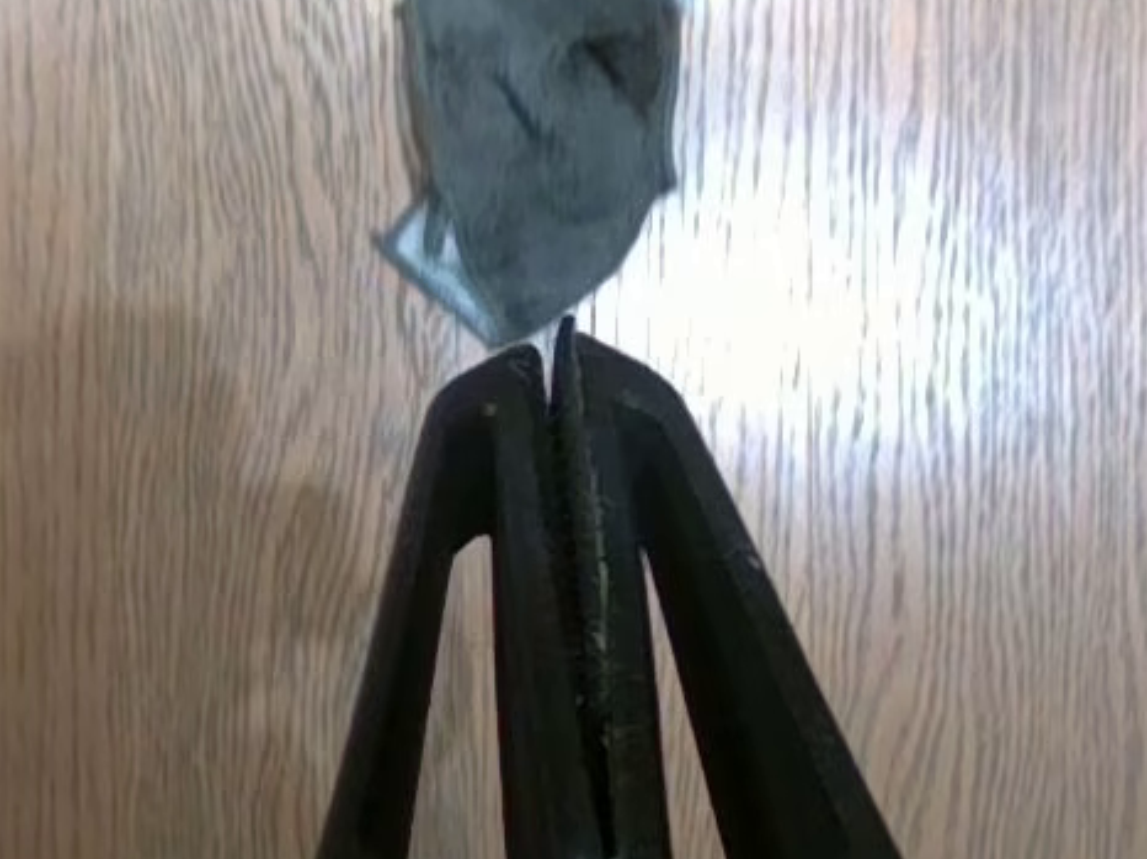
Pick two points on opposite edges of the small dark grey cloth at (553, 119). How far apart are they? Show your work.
True size ≈ 8.9 cm
Edge pixels: (412, 111), (670, 126)
Apparent size = √((670 - 412)² + (126 - 111)²) = 258 px
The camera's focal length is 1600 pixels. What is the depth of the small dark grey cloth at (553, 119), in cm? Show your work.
Depth = focal length · true size / apparent size = 1600 · 8.9 / 258 = 55.2 cm
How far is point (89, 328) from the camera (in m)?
0.577
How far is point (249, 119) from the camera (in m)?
0.572
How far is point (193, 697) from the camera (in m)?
0.584
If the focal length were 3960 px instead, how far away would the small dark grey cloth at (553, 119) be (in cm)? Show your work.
Depth = focal length · true size / apparent size = 3960 · 8.9 / 258 = 136.6 cm
